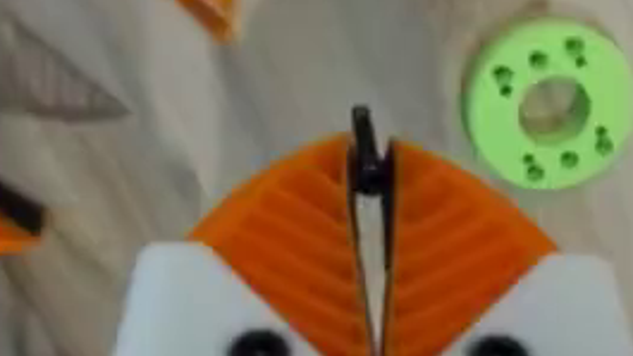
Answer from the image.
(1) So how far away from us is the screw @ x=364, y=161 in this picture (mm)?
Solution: About 186 mm.
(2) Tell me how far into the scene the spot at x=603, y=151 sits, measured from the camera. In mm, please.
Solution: Looks like 450 mm.
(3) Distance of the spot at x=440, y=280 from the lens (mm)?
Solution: About 163 mm.
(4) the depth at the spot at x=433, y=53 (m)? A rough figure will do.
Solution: It's 0.44 m away.
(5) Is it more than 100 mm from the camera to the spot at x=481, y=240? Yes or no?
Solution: Yes
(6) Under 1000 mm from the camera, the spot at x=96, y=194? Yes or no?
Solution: Yes
